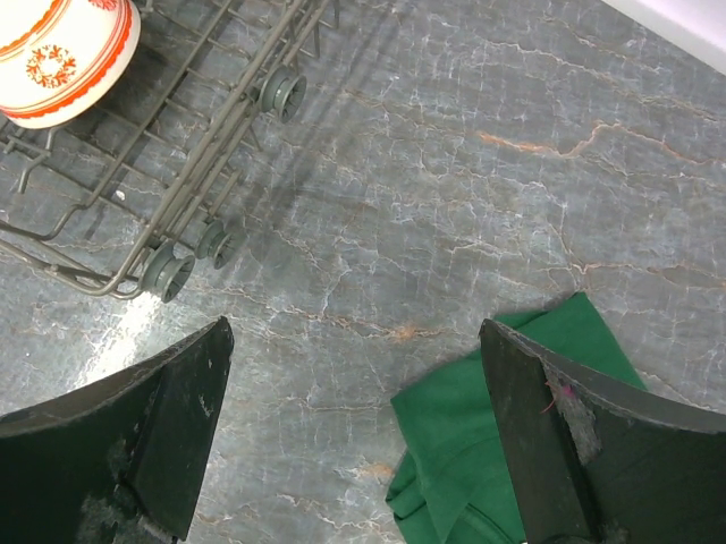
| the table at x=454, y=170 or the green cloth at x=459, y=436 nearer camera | green cloth |
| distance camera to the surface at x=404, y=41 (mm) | 357 |
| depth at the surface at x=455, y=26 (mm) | 363 |
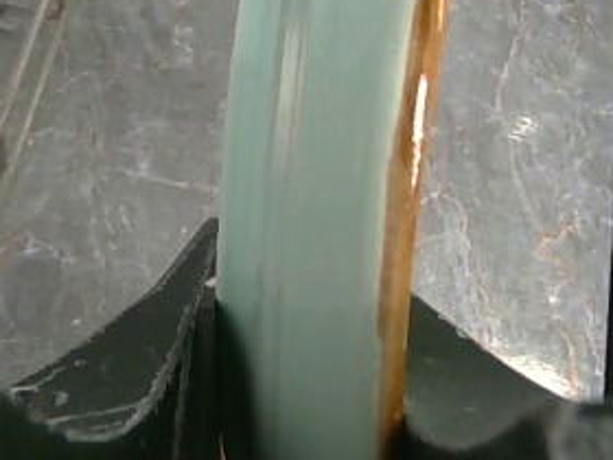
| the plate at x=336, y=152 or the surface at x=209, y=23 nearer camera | plate at x=336, y=152 |
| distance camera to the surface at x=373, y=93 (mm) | 74 |
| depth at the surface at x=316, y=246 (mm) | 78 |
